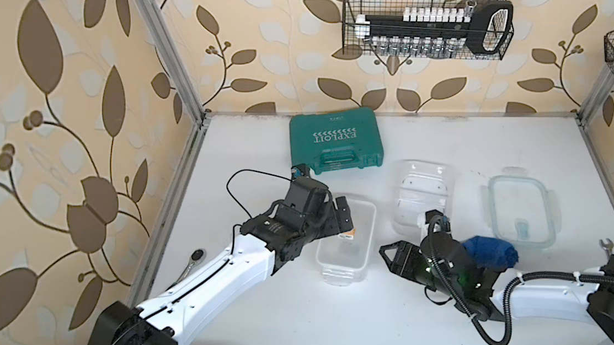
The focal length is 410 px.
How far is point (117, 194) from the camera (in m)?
0.889
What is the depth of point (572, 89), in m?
1.193
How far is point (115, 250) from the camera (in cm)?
87.3
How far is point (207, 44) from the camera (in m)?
1.089
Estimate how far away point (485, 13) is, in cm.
82.5
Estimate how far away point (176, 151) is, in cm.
116.8
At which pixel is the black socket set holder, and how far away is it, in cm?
(487, 26), 85.3 cm
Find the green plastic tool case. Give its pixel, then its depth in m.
(319, 143), 1.104 m
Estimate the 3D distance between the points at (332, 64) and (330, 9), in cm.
17.0
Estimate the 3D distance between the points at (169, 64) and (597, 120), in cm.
124.6
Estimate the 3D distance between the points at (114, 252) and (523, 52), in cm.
109.9
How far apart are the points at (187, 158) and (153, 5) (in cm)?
42.4
